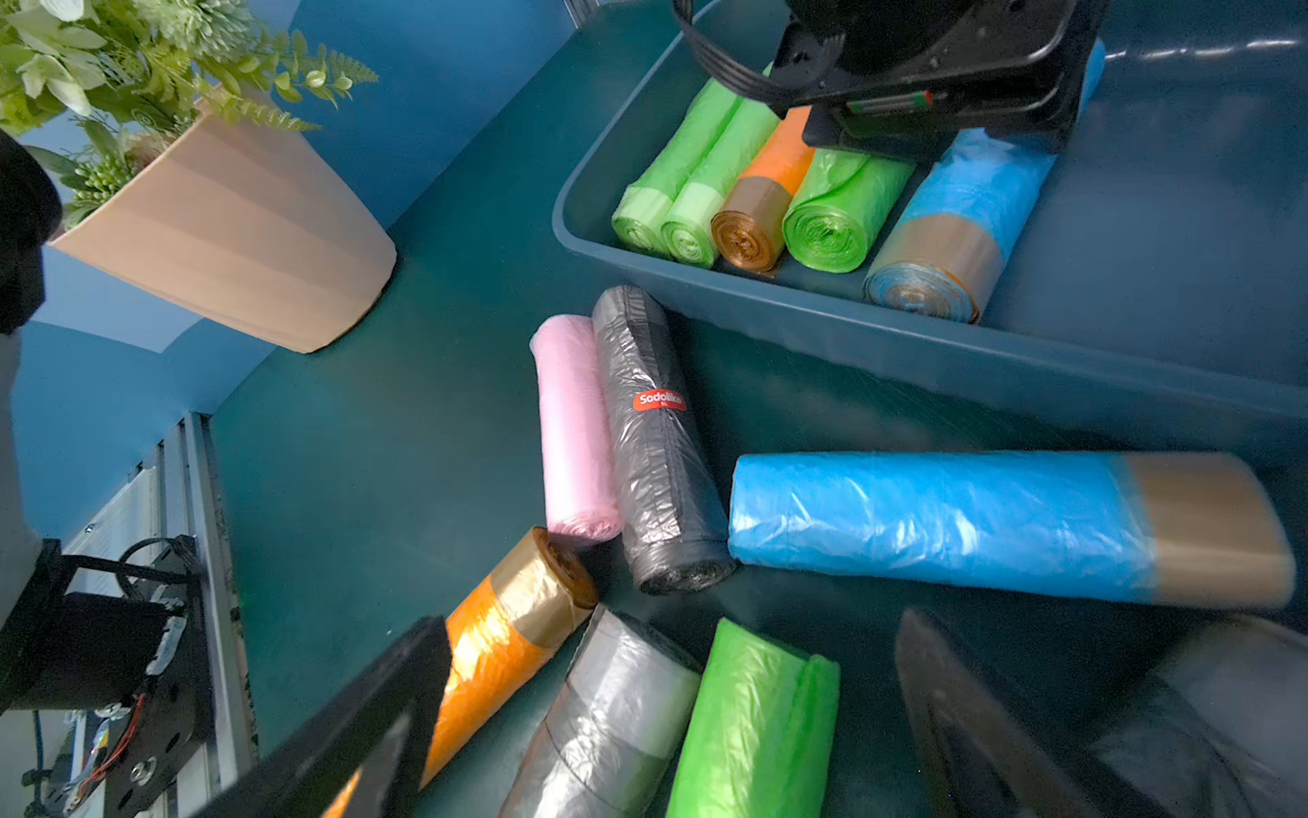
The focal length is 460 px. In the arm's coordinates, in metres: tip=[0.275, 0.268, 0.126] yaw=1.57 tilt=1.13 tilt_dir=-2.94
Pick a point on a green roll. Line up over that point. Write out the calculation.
Green roll: pixel (757, 716)
Spot straight below the gripper: (756, 691)
Error right in the picture: about 0.000 m
Error up in the picture: about -0.006 m
Picture right, in the arm's axes = (cos(yaw), sin(yaw)) = (cos(1.57), sin(1.57)) = (0.001, 1.000)
Picture up, in the arm's axes = (-sin(yaw), cos(yaw)) = (-1.000, 0.001)
Move = error right * picture right + error up * picture up = 0.000 * (0.001, 1.000) + (-0.006) * (-1.000, 0.001) = (0.006, 0.000) m
New position = tip + move = (0.275, 0.268) + (0.006, 0.000) = (0.281, 0.268) m
Length of the move = sqrt(0.006^2 + 0.000^2) = 0.006 m
Lined up before moving (within 0.02 m)? 0.006 < 0.02, so yes
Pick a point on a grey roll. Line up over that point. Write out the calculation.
Grey roll: pixel (616, 716)
Spot straight below the gripper: (756, 691)
Error right in the picture: about -0.050 m
Error up in the picture: about -0.005 m
Picture right, in the arm's axes = (cos(yaw), sin(yaw)) = (cos(1.57), sin(1.57)) = (0.001, 1.000)
Picture up, in the arm's axes = (-sin(yaw), cos(yaw)) = (-1.000, 0.001)
Move = error right * picture right + error up * picture up = -0.050 * (0.001, 1.000) + (-0.005) * (-1.000, 0.001) = (0.005, -0.050) m
New position = tip + move = (0.275, 0.268) + (0.005, -0.050) = (0.280, 0.218) m
Length of the move = sqrt(0.005^2 + (-0.050)^2) = 0.050 m
Lined up before moving (within 0.02 m)? 0.050 >= 0.02, so no
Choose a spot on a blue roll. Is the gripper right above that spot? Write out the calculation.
Blue roll: pixel (956, 212)
Spot straight below the gripper: (756, 691)
Error right in the picture: about 0.111 m
Error up in the picture: about 0.161 m
Picture right, in the arm's axes = (cos(yaw), sin(yaw)) = (cos(1.57), sin(1.57)) = (0.001, 1.000)
Picture up, in the arm's axes = (-sin(yaw), cos(yaw)) = (-1.000, 0.001)
Move = error right * picture right + error up * picture up = 0.111 * (0.001, 1.000) + 0.161 * (-1.000, 0.001) = (-0.161, 0.111) m
New position = tip + move = (0.275, 0.268) + (-0.161, 0.111) = (0.114, 0.379) m
Length of the move = sqrt((-0.161)^2 + 0.111^2) = 0.196 m
Lined up (within 0.02 m)? 0.196 >= 0.02, so no
